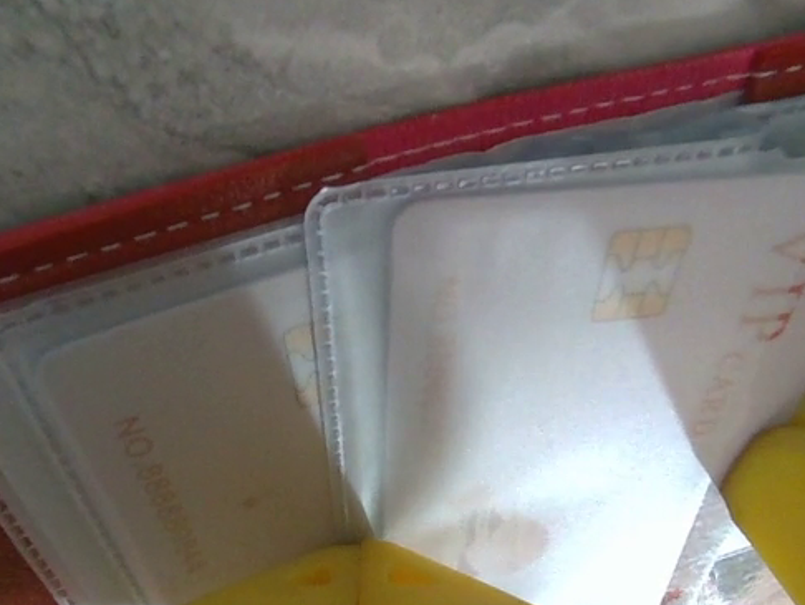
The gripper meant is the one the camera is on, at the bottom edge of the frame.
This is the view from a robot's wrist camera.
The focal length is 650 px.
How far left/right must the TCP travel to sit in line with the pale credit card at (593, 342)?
1.1 in right
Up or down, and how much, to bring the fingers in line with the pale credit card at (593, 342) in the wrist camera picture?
1.5 in up
